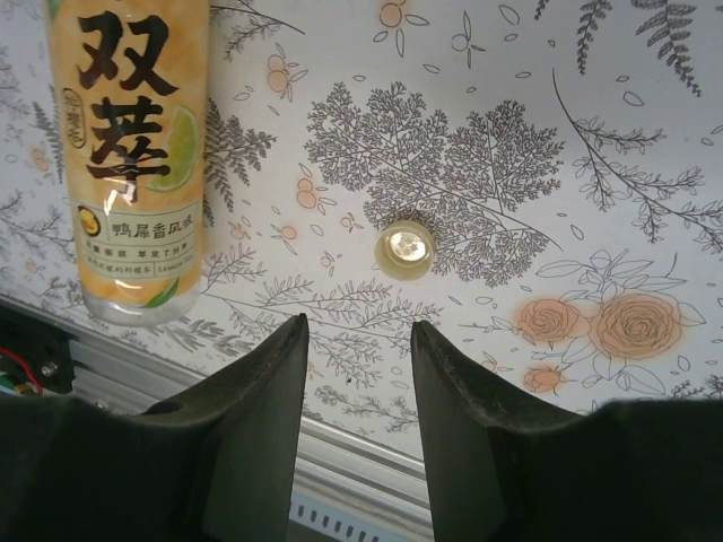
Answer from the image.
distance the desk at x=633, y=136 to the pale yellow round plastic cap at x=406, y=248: 4.3 inches
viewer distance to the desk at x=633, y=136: 7.1 inches
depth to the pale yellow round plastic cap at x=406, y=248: 9.0 inches
